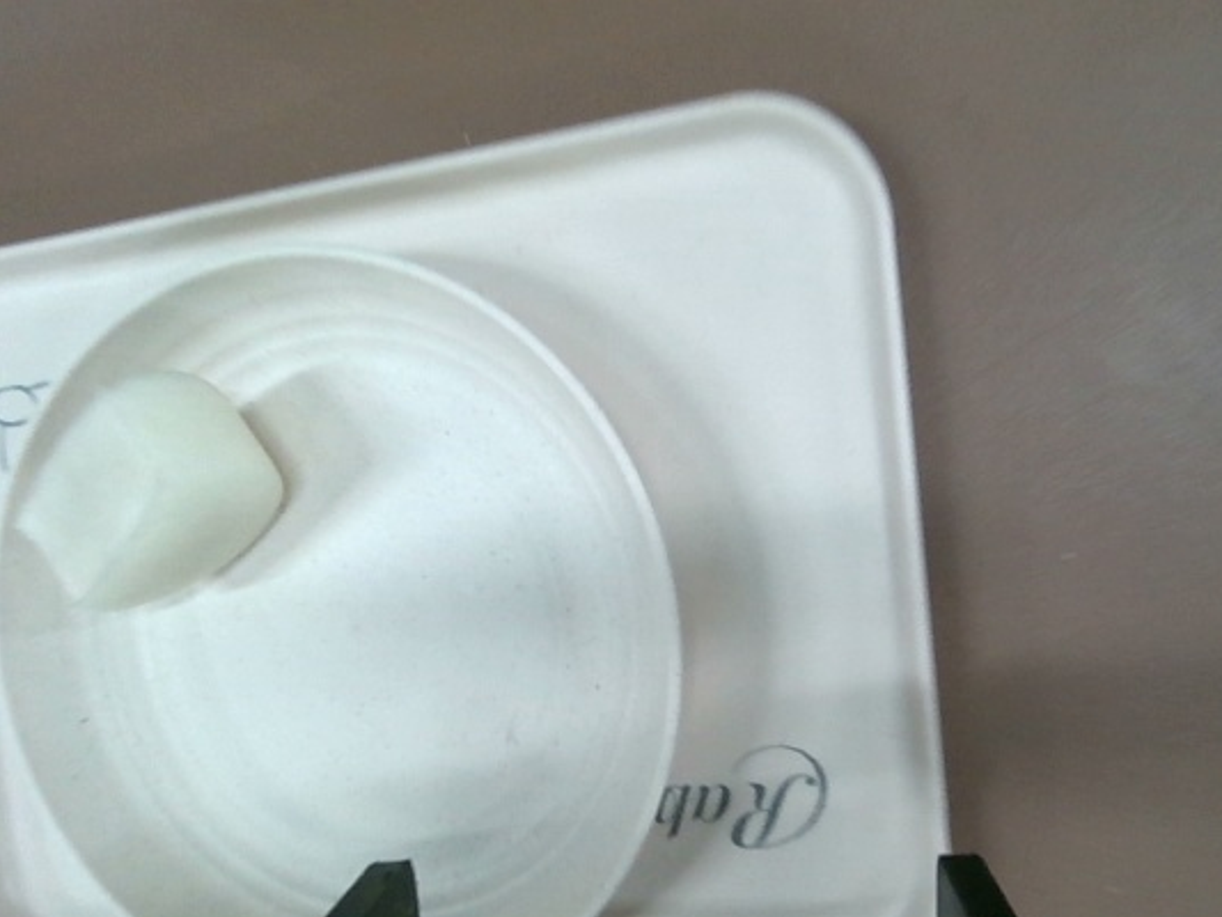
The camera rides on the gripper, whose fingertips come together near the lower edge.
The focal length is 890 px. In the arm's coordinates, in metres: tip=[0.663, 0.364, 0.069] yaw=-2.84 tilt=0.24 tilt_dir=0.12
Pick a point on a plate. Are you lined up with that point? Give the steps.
Plate: pixel (411, 755)
Spot straight below the gripper: (753, 764)
Error right in the picture ≈ -0.097 m
Error up in the picture ≈ -0.002 m
Picture right, in the arm's axes = (cos(yaw), sin(yaw)) = (cos(-2.84), sin(-2.84)) = (-0.955, -0.297)
Picture up, in the arm's axes = (-sin(yaw), cos(yaw)) = (0.297, -0.955)
Move = error right * picture right + error up * picture up = -0.097 * (-0.955, -0.297) + (-0.002) * (0.297, -0.955) = (0.092, 0.031) m
Target = tip + move = (0.663, 0.364) + (0.092, 0.031) = (0.755, 0.395) m
Distance to move = sqrt(0.092^2 + 0.031^2) = 0.097 m
Lined up (within 0.02 m)? 0.097 >= 0.02, so no
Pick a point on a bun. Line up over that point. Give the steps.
Bun: pixel (147, 491)
Spot straight below the gripper: (753, 764)
Error right in the picture ≈ -0.139 m
Error up in the picture ≈ 0.072 m
Picture right, in the arm's axes = (cos(yaw), sin(yaw)) = (cos(-2.84), sin(-2.84)) = (-0.955, -0.297)
Picture up, in the arm's axes = (-sin(yaw), cos(yaw)) = (0.297, -0.955)
Move = error right * picture right + error up * picture up = -0.139 * (-0.955, -0.297) + 0.072 * (0.297, -0.955) = (0.154, -0.027) m
Target = tip + move = (0.663, 0.364) + (0.154, -0.027) = (0.817, 0.337) m
Distance to move = sqrt(0.154^2 + (-0.027)^2) = 0.156 m
Lined up already (within 0.02 m)? 0.156 >= 0.02, so no
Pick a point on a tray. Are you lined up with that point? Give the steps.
Tray: pixel (778, 345)
Spot straight below the gripper: (753, 764)
Error right in the picture ≈ 0.008 m
Error up in the picture ≈ 0.106 m
Picture right, in the arm's axes = (cos(yaw), sin(yaw)) = (cos(-2.84), sin(-2.84)) = (-0.955, -0.297)
Picture up, in the arm's axes = (-sin(yaw), cos(yaw)) = (0.297, -0.955)
Move = error right * picture right + error up * picture up = 0.008 * (-0.955, -0.297) + 0.106 * (0.297, -0.955) = (0.024, -0.104) m
Target = tip + move = (0.663, 0.364) + (0.024, -0.104) = (0.687, 0.260) m
Distance to move = sqrt(0.024^2 + (-0.104)^2) = 0.107 m
Lined up (within 0.02 m)? 0.107 >= 0.02, so no
